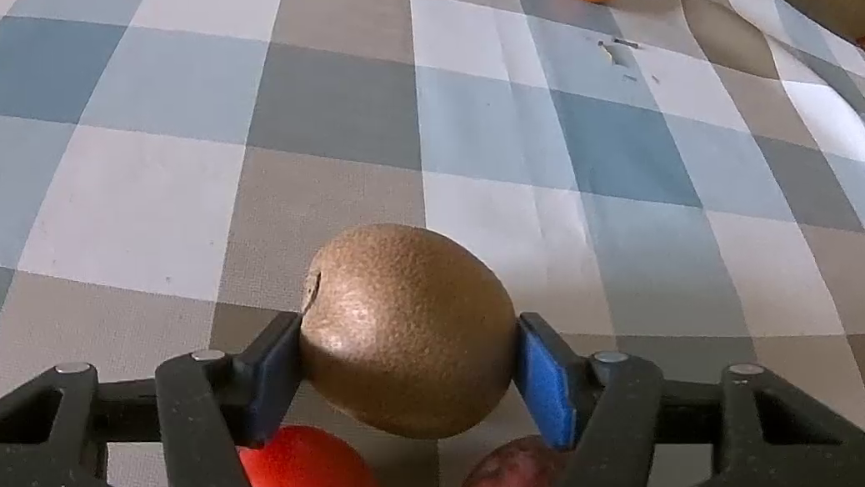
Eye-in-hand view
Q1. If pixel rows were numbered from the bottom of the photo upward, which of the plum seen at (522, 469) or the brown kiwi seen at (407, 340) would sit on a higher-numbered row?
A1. the brown kiwi

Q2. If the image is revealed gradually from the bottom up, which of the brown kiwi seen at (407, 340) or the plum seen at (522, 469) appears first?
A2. the plum

